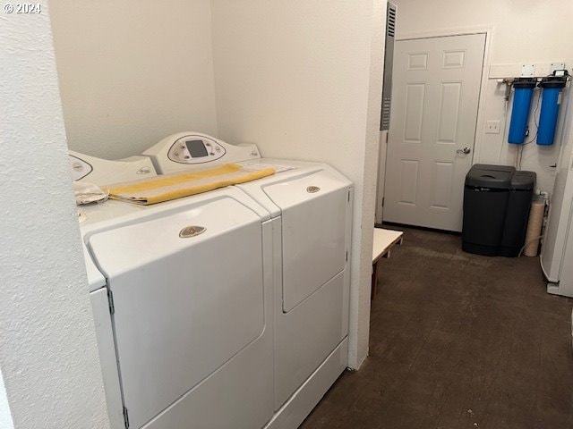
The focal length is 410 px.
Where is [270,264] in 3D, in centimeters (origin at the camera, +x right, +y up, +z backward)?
(-6, -19, -152)

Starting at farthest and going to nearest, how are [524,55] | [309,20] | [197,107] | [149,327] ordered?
[524,55]
[197,107]
[309,20]
[149,327]

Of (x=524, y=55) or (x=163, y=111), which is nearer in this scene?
(x=163, y=111)

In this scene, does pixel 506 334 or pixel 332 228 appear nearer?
pixel 332 228

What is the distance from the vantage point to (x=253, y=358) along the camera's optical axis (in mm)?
1489

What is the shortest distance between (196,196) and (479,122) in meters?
3.70

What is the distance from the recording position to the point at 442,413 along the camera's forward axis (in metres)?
1.96

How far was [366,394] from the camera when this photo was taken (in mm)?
2094

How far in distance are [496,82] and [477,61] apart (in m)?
0.28

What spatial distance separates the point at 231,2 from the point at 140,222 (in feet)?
5.04

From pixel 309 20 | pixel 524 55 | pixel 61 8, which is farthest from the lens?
pixel 524 55

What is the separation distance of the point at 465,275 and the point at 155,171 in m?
2.81

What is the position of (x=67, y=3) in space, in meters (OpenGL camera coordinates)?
(-0.89, 0.86, -1.67)

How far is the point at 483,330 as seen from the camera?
105 inches

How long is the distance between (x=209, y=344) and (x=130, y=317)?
1.07ft

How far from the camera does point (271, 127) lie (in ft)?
7.28

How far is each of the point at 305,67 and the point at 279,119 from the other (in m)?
0.30

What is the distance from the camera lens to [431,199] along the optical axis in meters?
4.59

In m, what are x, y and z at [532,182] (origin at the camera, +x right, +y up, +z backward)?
(2.22, 0.29, -3.70)

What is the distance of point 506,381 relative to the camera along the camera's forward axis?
7.16ft

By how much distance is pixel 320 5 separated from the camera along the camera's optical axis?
1910 mm

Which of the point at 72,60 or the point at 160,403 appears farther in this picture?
the point at 72,60

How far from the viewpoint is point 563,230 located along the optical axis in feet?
9.86
